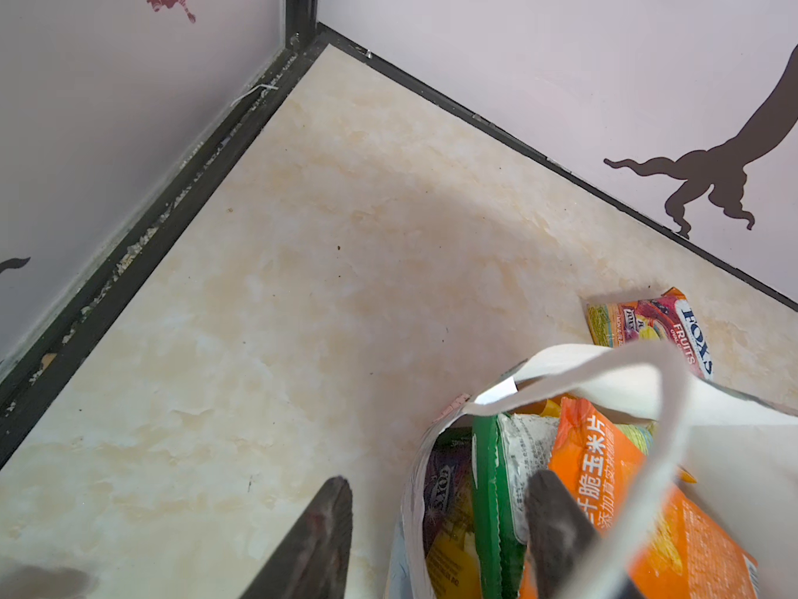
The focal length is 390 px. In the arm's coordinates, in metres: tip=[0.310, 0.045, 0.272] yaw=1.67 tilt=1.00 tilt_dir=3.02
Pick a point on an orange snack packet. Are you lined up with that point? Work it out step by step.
Orange snack packet: pixel (695, 574)
Spot straight below the gripper: (330, 505)
Offset right in the picture ≈ 0.154 m
Offset up in the picture ≈ -0.028 m
Picture right, in the arm's axes = (cos(yaw), sin(yaw)) = (cos(1.67), sin(1.67)) = (-0.099, 0.995)
Picture up, in the arm's axes = (-sin(yaw), cos(yaw)) = (-0.995, -0.099)
Move = offset right · picture right + offset up · picture up = 0.154 · (-0.099, 0.995) + (-0.028) · (-0.995, -0.099) = (0.013, 0.156) m
New position = tip + move = (0.310, 0.045) + (0.013, 0.156) = (0.323, 0.201) m
Distance to move = √(0.013² + 0.156²) = 0.157 m
Lined up (within 0.02 m)? 0.157 ≥ 0.02, so no
